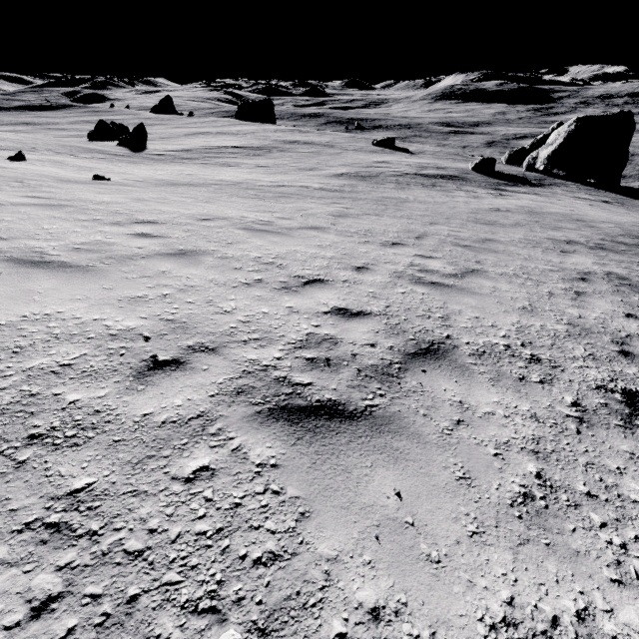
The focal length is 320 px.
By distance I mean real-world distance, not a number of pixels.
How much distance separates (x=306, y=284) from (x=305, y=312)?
3.11 feet

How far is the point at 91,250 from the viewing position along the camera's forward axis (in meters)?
4.82

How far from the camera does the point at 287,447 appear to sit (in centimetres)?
219

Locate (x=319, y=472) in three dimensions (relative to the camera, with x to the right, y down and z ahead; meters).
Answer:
(0.00, 0.99, 2.07)

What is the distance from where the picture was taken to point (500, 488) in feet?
7.28

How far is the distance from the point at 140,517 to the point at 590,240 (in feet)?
50.7

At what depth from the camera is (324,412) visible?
100 inches

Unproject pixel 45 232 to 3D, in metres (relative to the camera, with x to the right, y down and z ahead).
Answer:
(-4.49, -1.43, 5.23)

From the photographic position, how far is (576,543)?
197cm

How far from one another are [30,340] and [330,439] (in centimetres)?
263

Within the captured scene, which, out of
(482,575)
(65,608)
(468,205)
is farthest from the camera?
(468,205)

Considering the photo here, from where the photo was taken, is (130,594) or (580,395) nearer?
(130,594)

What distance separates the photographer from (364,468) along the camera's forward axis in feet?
7.07

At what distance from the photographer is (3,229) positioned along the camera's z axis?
502 centimetres

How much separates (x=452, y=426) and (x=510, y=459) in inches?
18.0

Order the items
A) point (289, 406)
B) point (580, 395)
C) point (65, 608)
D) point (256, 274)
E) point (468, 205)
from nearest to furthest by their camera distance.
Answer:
point (65, 608) → point (289, 406) → point (580, 395) → point (256, 274) → point (468, 205)

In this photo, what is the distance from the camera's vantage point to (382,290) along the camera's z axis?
523 cm

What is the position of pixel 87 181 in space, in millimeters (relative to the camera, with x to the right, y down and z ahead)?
(-8458, -5038, 11641)

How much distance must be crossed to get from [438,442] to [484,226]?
11813 mm

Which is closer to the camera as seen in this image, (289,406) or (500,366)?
(289,406)

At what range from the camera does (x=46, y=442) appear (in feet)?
6.24

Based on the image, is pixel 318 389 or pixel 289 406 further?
pixel 318 389

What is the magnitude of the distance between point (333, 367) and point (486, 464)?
1.48m
